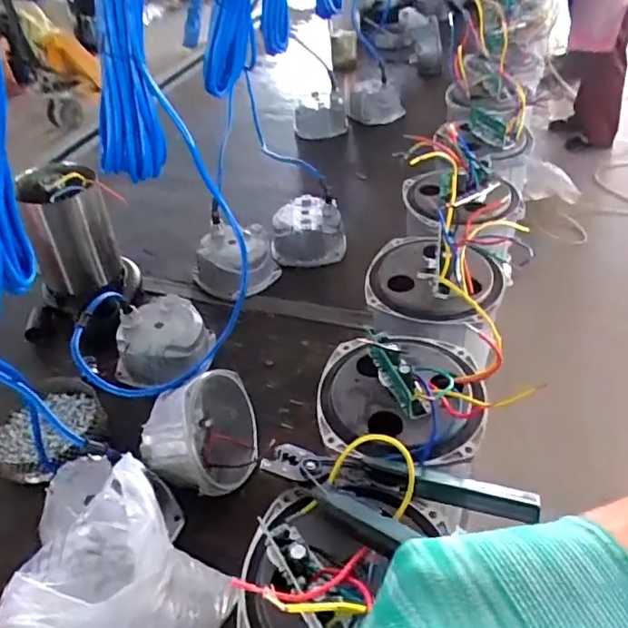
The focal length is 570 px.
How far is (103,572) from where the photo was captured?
532 mm

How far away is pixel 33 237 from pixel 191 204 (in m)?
0.55

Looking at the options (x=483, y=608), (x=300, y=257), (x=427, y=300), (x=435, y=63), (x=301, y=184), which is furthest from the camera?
(x=435, y=63)

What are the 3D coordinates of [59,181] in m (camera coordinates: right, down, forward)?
(-0.368, -0.191, 0.830)

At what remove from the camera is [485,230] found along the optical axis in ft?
1.84

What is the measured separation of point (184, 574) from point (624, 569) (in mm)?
412

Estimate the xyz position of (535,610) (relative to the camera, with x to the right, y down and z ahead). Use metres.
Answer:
(0.083, 0.110, 0.214)

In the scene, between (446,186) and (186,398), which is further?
(446,186)

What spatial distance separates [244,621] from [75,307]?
0.71 m

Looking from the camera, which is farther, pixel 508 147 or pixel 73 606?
pixel 508 147

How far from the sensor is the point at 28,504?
0.67 meters

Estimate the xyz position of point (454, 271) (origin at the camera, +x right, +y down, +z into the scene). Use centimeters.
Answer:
(13.9, -4.2, 56.8)

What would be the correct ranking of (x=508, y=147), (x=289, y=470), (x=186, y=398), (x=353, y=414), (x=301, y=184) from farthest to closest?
(x=301, y=184), (x=508, y=147), (x=186, y=398), (x=353, y=414), (x=289, y=470)

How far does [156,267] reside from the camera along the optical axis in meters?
1.03

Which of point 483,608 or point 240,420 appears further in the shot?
point 240,420

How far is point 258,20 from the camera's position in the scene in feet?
3.34

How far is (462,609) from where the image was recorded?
0.709 feet

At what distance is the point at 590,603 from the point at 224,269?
77.2 centimetres

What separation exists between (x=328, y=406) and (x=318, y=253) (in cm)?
56.3

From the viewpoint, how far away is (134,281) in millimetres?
986

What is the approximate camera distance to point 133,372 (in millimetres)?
794

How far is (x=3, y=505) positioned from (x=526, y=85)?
0.98m

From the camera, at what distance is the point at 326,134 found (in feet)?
4.60
